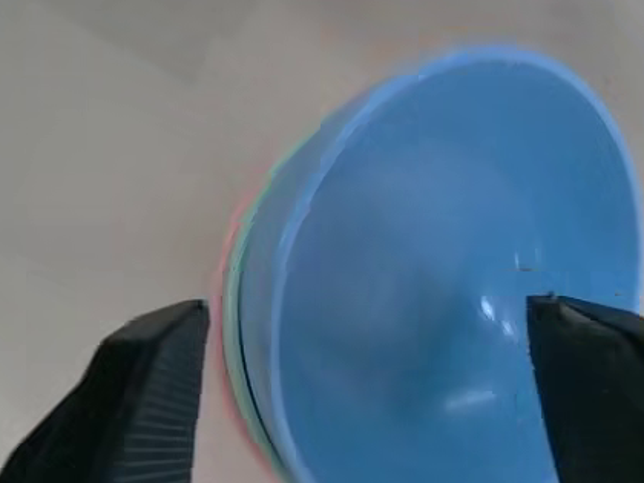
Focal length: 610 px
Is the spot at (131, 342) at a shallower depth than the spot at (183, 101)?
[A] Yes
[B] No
A
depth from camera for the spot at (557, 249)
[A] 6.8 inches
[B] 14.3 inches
A
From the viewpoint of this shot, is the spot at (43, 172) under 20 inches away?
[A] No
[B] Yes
B
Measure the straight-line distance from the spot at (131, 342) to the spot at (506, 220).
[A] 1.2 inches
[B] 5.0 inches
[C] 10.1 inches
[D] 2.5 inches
B
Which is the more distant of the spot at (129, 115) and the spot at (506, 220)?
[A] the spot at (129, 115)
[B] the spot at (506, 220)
A
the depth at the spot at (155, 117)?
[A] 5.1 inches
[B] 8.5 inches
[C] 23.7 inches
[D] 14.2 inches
B
